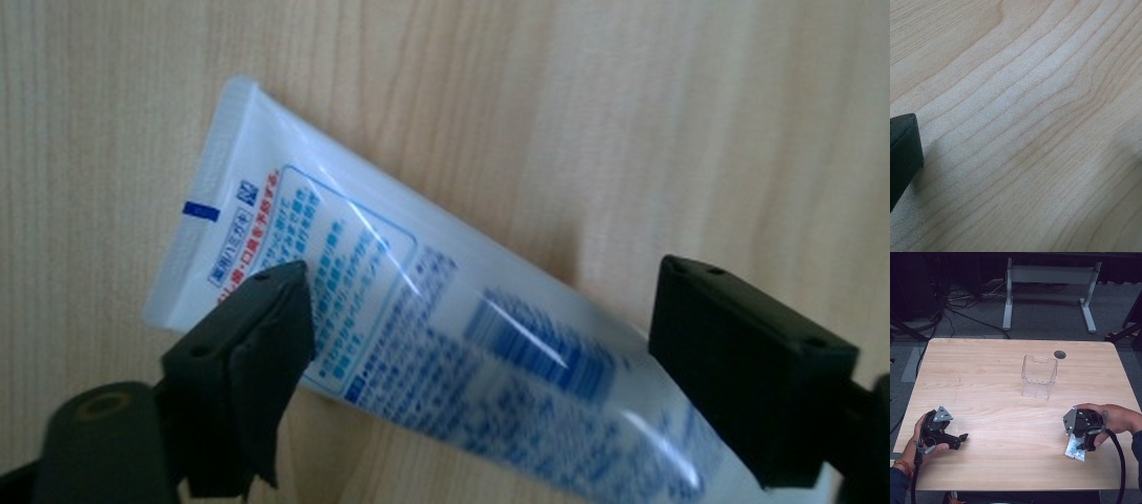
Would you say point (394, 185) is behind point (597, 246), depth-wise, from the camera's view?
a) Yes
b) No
b
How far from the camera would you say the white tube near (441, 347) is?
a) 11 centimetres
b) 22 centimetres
a
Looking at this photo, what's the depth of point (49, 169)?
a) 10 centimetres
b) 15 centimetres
a
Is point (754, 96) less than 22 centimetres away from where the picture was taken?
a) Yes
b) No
a
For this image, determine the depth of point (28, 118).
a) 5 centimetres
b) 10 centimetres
b
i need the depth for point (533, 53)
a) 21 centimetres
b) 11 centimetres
b
